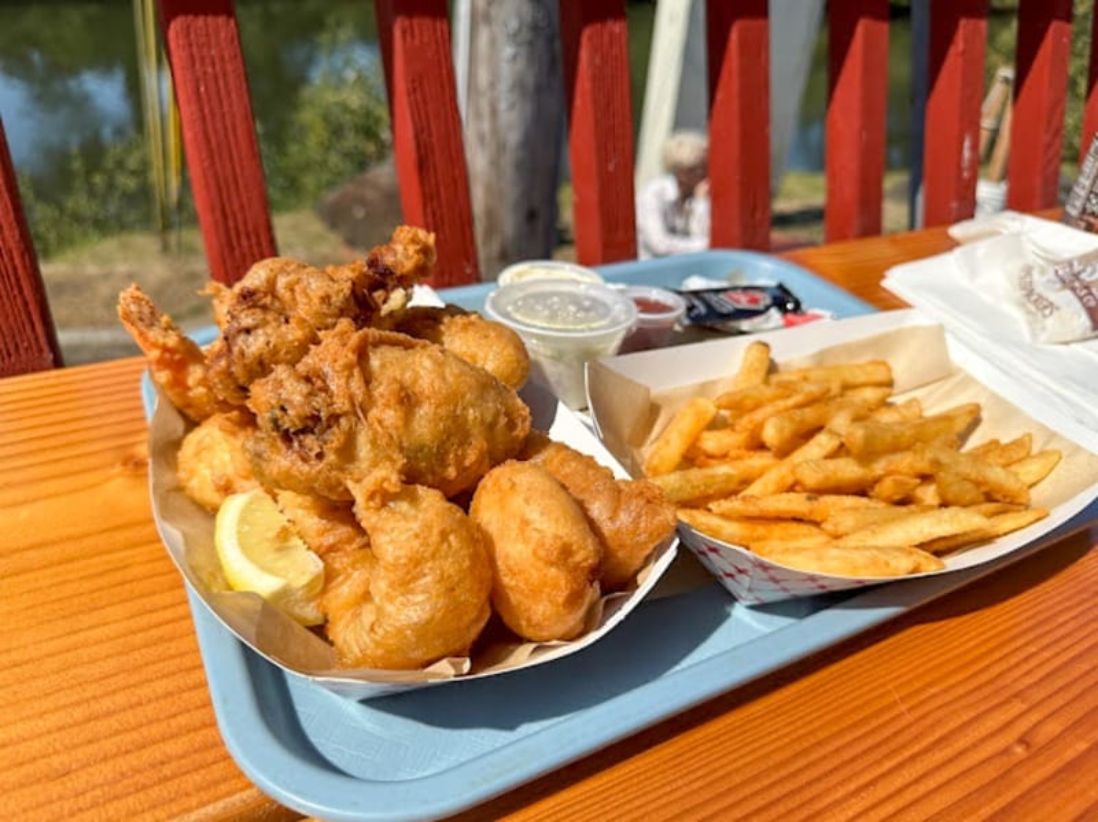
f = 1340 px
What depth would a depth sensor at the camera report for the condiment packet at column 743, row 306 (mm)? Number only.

668

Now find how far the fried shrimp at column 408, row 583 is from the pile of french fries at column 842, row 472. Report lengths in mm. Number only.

185

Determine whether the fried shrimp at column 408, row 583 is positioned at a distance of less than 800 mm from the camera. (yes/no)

yes

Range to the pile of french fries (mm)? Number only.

498

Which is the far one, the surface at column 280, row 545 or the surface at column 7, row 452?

surface at column 7, row 452

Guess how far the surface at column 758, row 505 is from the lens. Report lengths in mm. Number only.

489

